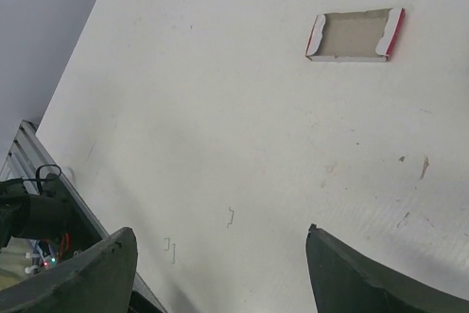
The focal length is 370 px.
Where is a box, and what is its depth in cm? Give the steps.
Pixel: (363, 35)
Endpoints: (310, 34), (398, 34)
Apparent size = 398 - 310 = 88 px
Real size ~ 7.3 cm
Distance from the camera = focal length * real size / apparent size = 370 * 7.3 / 88 = 30.7 cm
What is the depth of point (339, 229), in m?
0.276
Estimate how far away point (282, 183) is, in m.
0.317
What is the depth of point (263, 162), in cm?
33.4
